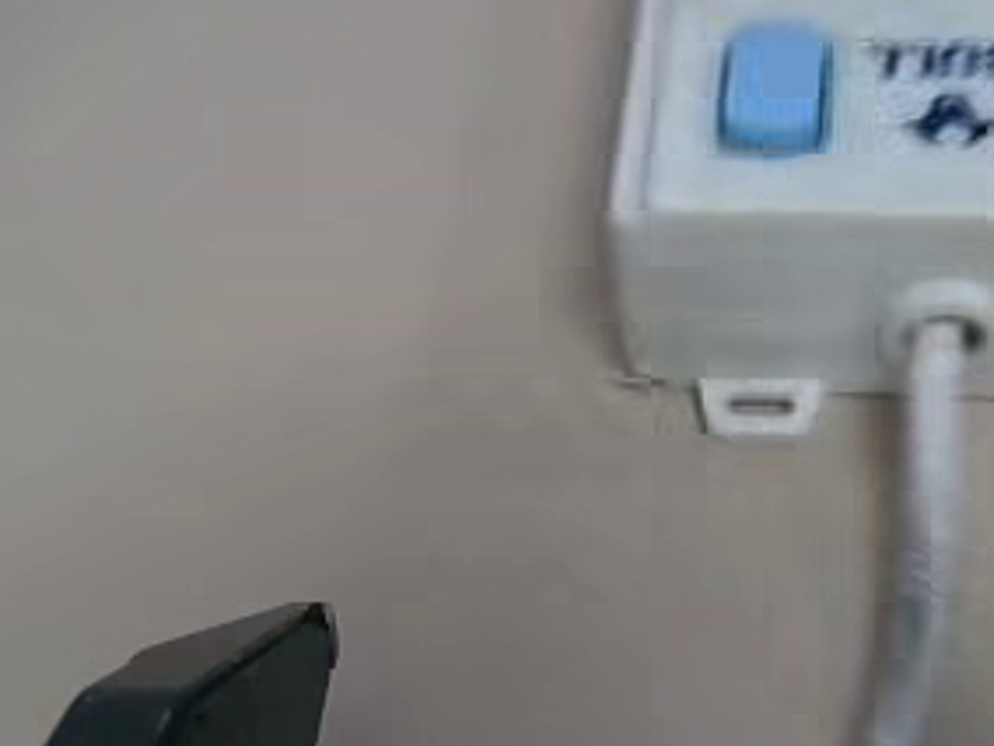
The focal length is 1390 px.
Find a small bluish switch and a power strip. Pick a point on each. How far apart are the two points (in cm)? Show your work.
Small bluish switch: pixel (778, 57), depth ≈ 16.1 cm
Power strip: pixel (866, 134), depth ≈ 15.7 cm
Gap in the image plane ≈ 1.4 cm
Depth gap = 16.1 - 15.7 = 0.4 cm
Total distance = sqrt(gap in the image plane^2 + depth gap^2) = sqrt(1.4^2 + 0.4^2) = 1.5 cm
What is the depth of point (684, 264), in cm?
16.1
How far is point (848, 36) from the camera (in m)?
0.17
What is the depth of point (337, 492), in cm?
17.9
